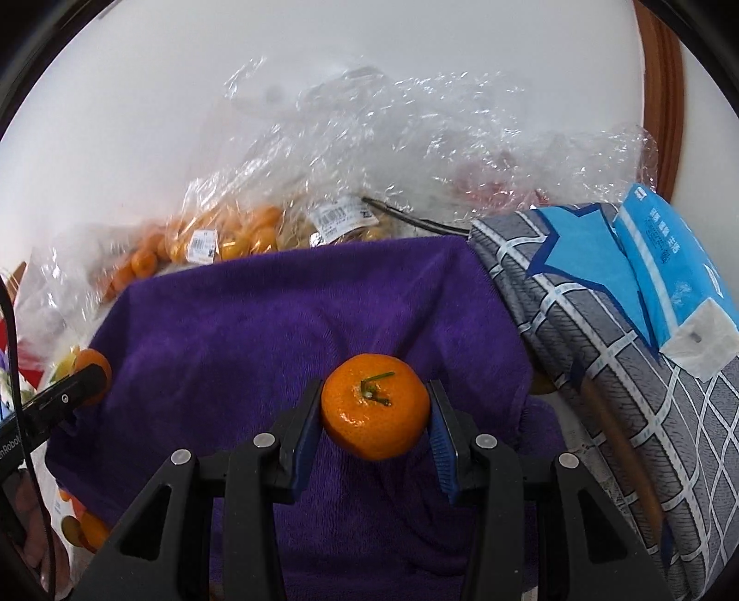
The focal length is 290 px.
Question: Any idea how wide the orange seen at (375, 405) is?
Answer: 4.0cm

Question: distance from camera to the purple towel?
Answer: 18.2cm

